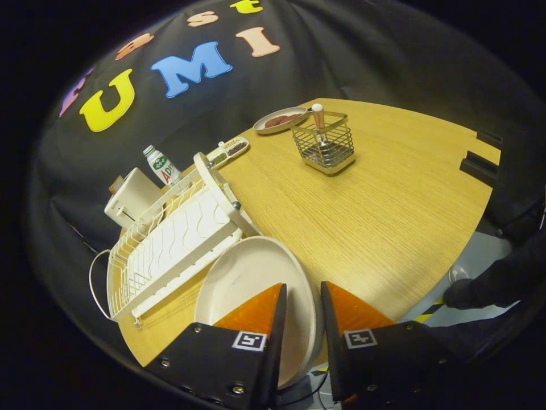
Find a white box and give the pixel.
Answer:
(131,197)

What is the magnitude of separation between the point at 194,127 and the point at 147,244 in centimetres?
60.6

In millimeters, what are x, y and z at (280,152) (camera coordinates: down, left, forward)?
(-153, -15, 460)

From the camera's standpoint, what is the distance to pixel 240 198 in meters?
0.395

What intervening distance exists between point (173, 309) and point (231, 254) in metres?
0.200

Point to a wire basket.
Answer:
(327, 147)

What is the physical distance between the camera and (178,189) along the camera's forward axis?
38.1 centimetres

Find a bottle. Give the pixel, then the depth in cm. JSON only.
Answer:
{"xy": [162, 164], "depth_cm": 42.9}

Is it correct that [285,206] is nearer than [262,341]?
No

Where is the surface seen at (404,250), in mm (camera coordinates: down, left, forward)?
(59, -147, 168)

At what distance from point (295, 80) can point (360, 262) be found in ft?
3.349

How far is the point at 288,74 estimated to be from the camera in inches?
29.21

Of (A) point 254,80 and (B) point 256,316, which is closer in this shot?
(B) point 256,316

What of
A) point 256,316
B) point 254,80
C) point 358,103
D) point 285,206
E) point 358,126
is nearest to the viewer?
point 256,316

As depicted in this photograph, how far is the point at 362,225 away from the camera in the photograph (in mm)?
220

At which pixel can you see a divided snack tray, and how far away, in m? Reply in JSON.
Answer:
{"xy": [228, 150], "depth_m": 0.593}

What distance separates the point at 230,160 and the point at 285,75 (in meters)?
0.653

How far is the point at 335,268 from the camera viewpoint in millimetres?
199

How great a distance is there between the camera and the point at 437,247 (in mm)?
144

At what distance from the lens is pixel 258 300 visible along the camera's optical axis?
0.113 metres

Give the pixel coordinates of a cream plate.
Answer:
[251, 276]

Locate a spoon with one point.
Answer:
[319,117]

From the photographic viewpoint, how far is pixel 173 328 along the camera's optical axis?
0.217 m
